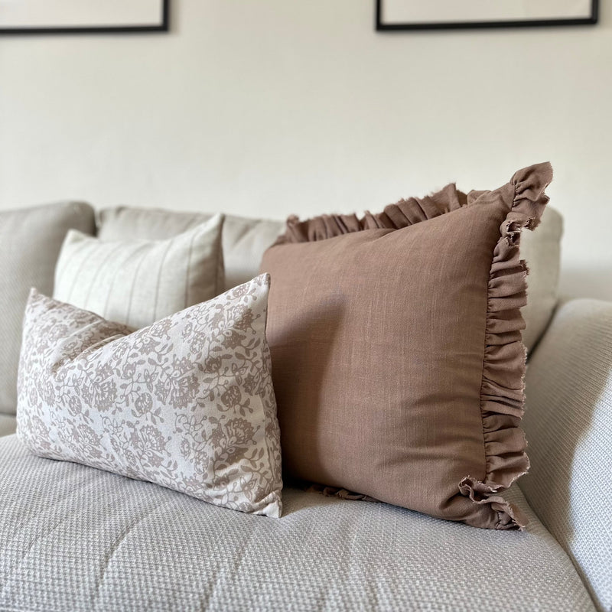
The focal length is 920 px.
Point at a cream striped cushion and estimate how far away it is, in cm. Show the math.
Pixel: (141, 273)
Endpoints: (55, 284), (222, 264)
Size in pixels = √((222 − 55)² + (284 − 264)²) = 168 px
Actual size ≈ 34.2 cm
Distance from the camera = focal length × actual size ÷ size in pixels = 920 × 34.2 ÷ 168 = 187.3 cm
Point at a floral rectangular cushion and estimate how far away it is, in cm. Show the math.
Pixel: (159, 396)
Endpoints: (21, 364), (276, 426)
Size in pixels = √((276 − 21)² + (426 − 364)²) = 262 px
Actual size ≈ 42.2 cm
Distance from the camera = focal length × actual size ÷ size in pixels = 920 × 42.2 ÷ 262 = 148.2 cm
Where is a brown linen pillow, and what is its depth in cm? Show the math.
Pixel: (408, 350)
Endpoints: (396, 503), (418, 200)
Size in pixels = √((418 − 396)² + (503 − 200)²) = 304 px
Actual size ≈ 48.2 cm
Distance from the camera = focal length × actual size ÷ size in pixels = 920 × 48.2 ÷ 304 = 145.9 cm
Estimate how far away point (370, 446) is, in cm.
145.9
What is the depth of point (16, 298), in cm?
214.5
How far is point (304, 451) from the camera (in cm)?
154.6
